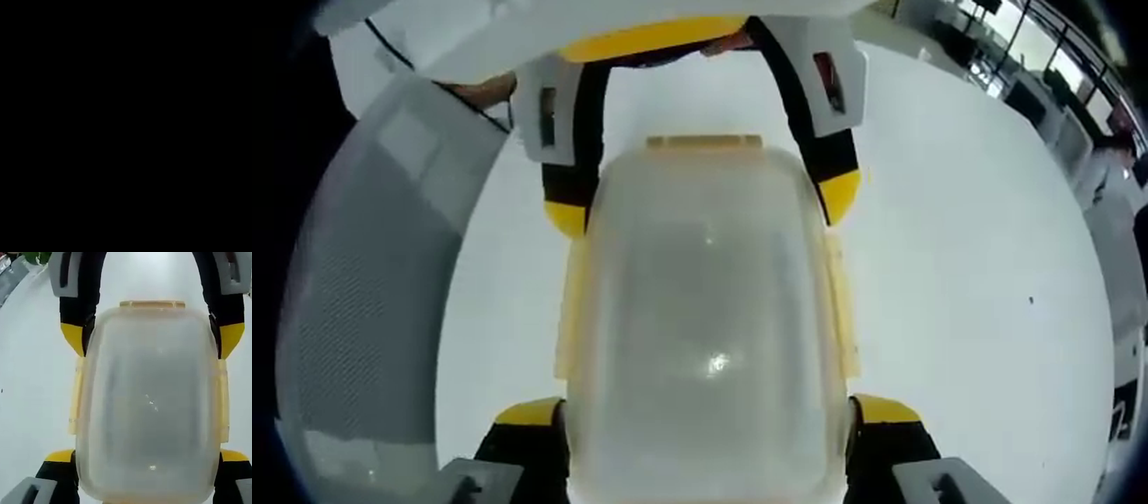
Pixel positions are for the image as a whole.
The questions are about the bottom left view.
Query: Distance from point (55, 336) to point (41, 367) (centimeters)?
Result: 6.3
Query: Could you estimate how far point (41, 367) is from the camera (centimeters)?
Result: 22.2
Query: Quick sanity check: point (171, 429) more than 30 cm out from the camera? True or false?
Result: false
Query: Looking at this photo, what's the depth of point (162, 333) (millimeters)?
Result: 157
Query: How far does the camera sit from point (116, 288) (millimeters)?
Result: 237
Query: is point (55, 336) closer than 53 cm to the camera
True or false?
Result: true
